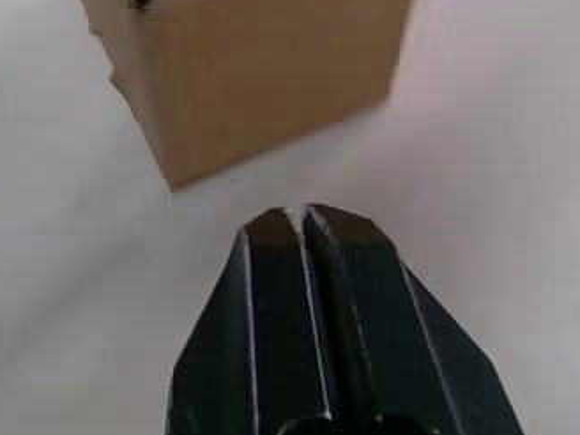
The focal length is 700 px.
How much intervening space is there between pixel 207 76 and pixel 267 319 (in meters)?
0.085

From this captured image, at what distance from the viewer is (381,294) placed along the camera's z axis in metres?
0.073

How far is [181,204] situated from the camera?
171mm

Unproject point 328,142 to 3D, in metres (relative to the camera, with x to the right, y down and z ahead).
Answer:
(0.009, -0.019, 0.181)

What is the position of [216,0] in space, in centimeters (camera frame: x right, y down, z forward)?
(-1.4, -4.0, 12.5)

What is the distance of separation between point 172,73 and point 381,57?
5.6cm

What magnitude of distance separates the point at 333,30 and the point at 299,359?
101 mm

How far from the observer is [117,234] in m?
0.166

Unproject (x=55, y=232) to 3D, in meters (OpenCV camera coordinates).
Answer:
(-0.058, 0.004, 0.166)

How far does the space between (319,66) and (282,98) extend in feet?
0.038

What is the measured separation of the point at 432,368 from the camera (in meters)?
0.066

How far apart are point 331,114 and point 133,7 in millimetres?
71

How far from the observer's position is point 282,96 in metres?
0.163

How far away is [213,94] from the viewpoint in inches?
5.90

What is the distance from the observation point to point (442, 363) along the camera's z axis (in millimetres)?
67

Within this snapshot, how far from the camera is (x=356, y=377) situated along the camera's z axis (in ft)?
0.214

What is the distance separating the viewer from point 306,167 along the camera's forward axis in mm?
178

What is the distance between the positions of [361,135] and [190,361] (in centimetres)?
12.2
